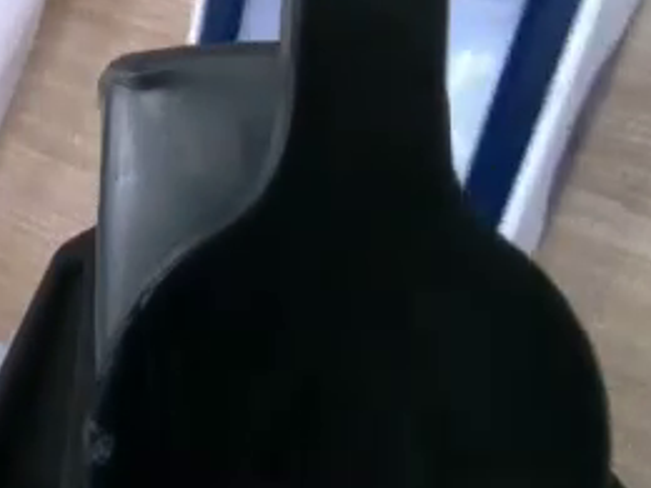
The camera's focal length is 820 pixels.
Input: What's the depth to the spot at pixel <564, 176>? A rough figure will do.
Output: 24 centimeters
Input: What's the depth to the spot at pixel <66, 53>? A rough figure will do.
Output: 30 centimeters
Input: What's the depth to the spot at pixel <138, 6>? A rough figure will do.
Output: 28 centimeters
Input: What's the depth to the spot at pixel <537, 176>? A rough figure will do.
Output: 18 centimeters
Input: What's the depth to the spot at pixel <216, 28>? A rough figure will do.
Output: 20 centimeters
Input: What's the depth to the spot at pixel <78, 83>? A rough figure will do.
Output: 29 centimeters
